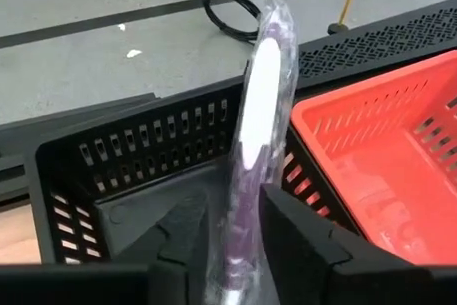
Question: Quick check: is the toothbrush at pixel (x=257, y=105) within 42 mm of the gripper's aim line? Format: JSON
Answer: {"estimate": true}

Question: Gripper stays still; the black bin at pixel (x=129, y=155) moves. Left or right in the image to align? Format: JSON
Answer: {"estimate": "right"}

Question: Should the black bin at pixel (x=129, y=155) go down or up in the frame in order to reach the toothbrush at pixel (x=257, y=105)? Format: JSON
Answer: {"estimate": "up"}

